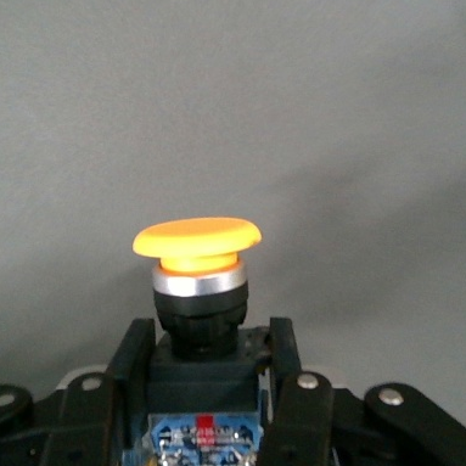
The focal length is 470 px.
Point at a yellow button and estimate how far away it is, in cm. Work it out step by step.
Pixel: (195, 245)
Endpoints: (133, 246), (251, 246)
Span in pixels = 251 - 133 = 118 px
Real span ~ 3.5 cm
Depth = focal length * real span / span in pixels = 470 * 3.5 / 118 = 13.9 cm
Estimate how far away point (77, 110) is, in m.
0.238
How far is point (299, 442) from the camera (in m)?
0.087
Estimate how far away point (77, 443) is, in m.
0.088
